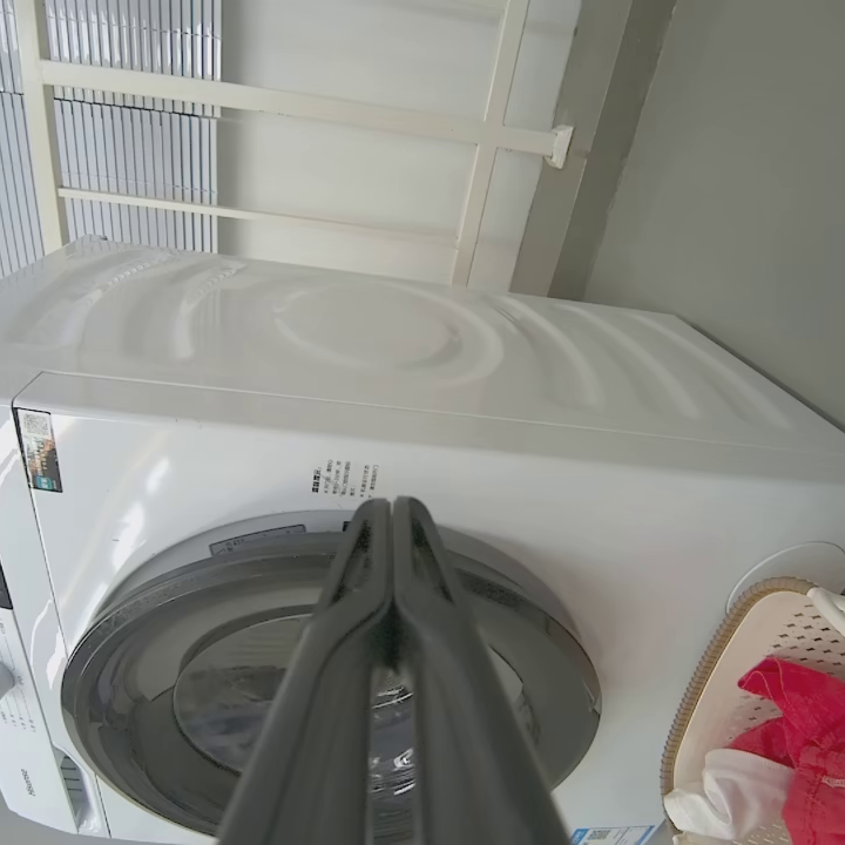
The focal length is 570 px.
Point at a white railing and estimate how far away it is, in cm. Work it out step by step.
Position in the image: (486, 133)
Edges: (31, 143), (568, 143)
Size in pixels = 568 - 31 = 537 px
Physical size ≈ 95.7 cm
Distance = focal length · physical size / size in pixels = 570 · 95.7 / 537 = 101.6 cm
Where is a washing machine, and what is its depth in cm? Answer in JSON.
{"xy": [142, 418], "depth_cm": 37.9}
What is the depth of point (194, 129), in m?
1.06
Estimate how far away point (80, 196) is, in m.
1.09
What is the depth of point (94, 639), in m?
0.42
